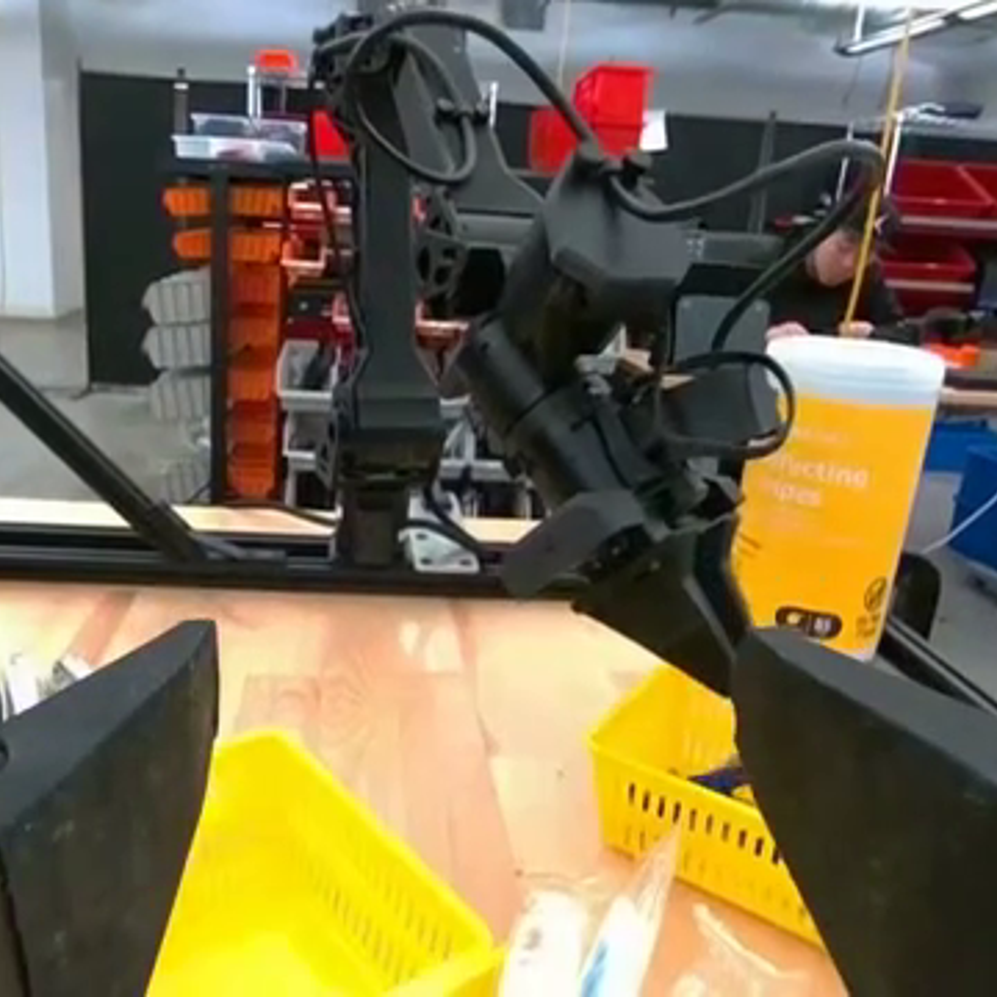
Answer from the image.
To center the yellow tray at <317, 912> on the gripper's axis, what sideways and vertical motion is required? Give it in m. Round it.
0.04 to the left / 0.23 down

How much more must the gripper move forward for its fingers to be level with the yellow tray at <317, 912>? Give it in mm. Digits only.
191

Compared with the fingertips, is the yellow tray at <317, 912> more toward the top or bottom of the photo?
bottom

